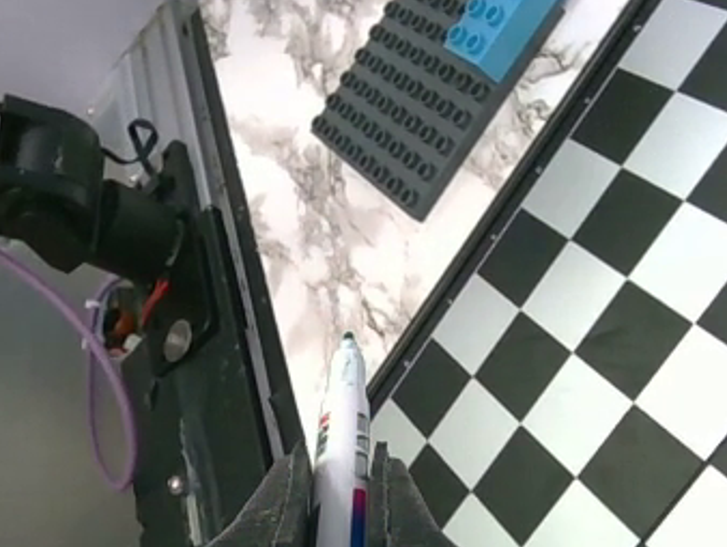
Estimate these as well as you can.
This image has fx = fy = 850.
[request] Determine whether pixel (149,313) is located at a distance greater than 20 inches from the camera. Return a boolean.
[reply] true
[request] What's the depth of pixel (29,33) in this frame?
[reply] 31.3 inches
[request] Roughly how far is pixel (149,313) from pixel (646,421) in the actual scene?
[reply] 16.1 inches
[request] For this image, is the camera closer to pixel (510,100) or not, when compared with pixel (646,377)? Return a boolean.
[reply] false
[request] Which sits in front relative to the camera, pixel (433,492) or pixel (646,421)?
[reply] pixel (646,421)
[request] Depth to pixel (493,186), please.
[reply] 16.8 inches
